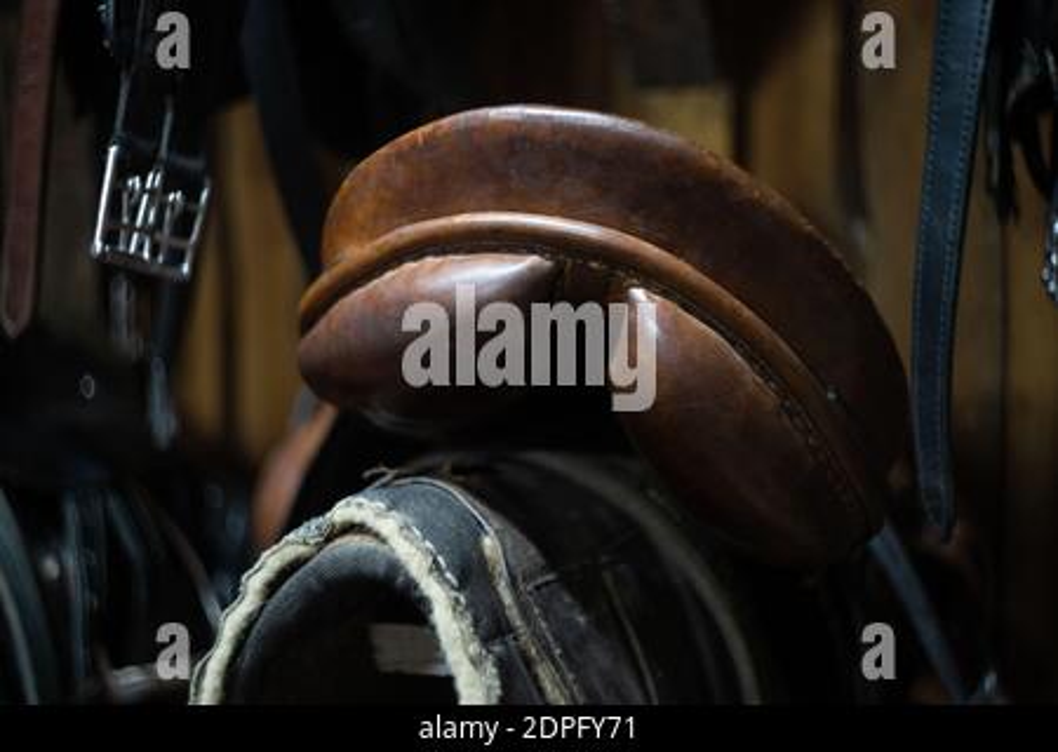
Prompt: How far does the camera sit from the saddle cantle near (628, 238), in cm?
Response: approx. 117 centimeters

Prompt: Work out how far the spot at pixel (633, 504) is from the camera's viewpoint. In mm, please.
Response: approx. 1370 millimeters

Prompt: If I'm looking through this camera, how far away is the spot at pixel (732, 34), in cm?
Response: approx. 167 centimeters

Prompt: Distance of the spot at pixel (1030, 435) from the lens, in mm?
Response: approx. 1592 millimeters

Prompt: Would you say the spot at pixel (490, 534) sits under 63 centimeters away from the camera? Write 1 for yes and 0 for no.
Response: 0

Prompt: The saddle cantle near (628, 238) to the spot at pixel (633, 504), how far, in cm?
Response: approx. 26 centimeters

